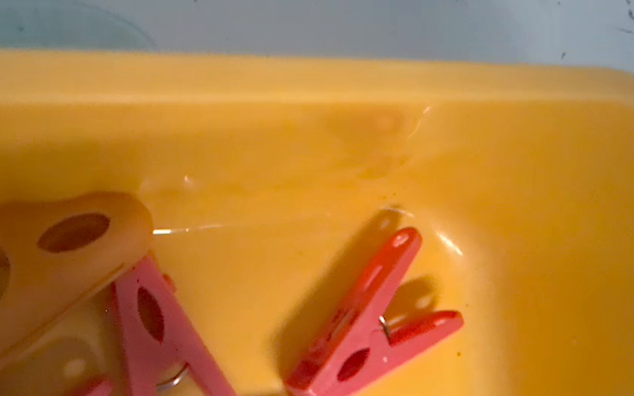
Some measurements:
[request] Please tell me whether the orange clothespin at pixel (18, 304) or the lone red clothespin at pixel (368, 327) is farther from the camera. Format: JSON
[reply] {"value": "lone red clothespin"}
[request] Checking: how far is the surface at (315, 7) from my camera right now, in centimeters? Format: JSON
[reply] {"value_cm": 15.1}
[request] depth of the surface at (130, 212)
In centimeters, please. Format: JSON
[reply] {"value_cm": 9.5}
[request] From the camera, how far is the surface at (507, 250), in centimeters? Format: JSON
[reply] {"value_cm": 16.3}
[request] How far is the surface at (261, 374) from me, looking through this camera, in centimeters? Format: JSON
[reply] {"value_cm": 12.9}
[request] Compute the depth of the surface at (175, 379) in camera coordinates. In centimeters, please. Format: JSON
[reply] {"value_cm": 11.4}
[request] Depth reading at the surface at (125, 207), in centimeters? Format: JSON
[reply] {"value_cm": 9.6}
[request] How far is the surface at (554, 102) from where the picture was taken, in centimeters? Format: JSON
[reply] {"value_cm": 10.0}
